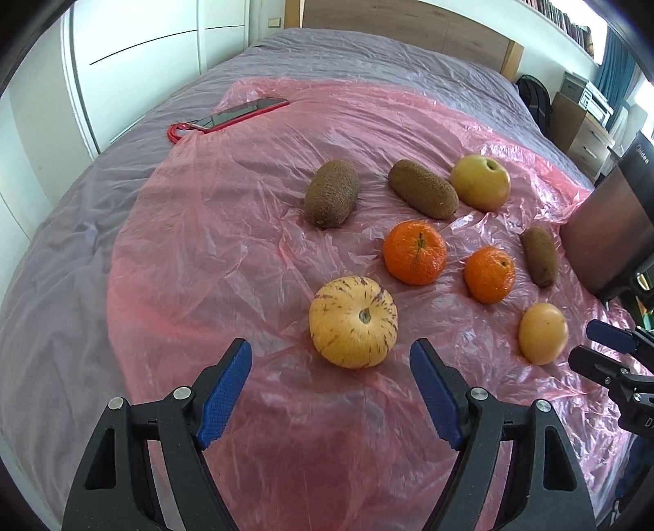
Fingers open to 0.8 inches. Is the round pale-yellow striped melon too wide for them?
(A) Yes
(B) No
A
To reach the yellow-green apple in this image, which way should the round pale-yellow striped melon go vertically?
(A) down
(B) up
B
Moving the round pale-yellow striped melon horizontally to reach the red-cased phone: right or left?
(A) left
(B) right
A
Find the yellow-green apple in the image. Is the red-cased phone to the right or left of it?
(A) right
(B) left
B
